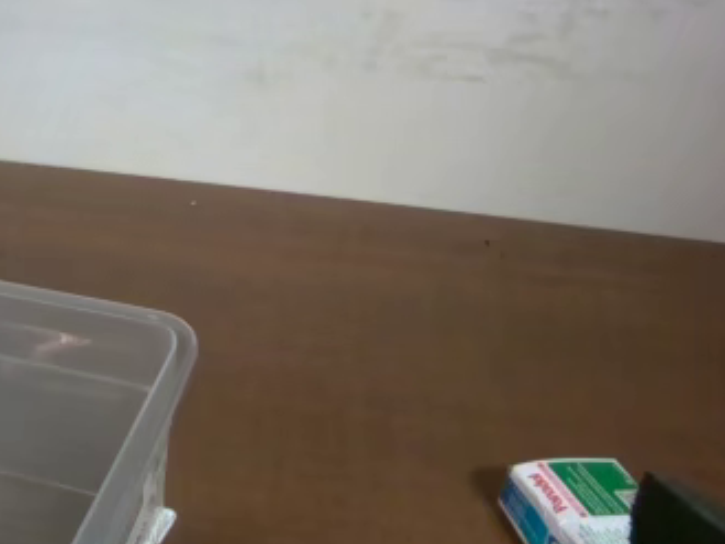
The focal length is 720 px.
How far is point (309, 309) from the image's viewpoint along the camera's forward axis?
1.554ft

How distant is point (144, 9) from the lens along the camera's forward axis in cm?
55.6

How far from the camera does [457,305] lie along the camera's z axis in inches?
20.01

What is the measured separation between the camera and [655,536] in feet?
0.290

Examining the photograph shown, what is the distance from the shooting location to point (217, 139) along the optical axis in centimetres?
61.1

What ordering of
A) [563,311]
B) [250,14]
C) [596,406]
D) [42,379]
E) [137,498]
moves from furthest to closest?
[250,14] > [563,311] > [596,406] > [42,379] > [137,498]

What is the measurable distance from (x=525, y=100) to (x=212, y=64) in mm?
255

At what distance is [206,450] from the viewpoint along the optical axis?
0.342 m

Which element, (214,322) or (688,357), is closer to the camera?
(214,322)

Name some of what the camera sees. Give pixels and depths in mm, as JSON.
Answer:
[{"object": "container", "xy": [67, 501], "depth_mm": 293}]

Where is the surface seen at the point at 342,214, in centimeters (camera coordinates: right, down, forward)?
(-1.9, -4.9, 61.1)

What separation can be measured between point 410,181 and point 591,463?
1.134ft

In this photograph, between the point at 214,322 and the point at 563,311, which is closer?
the point at 214,322

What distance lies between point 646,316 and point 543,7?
0.790ft

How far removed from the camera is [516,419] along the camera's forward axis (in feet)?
1.341

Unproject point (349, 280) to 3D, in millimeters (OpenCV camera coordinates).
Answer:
(-11, 6, 516)

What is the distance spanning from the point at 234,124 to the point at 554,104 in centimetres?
26.0

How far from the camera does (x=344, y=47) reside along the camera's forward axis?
1.898ft
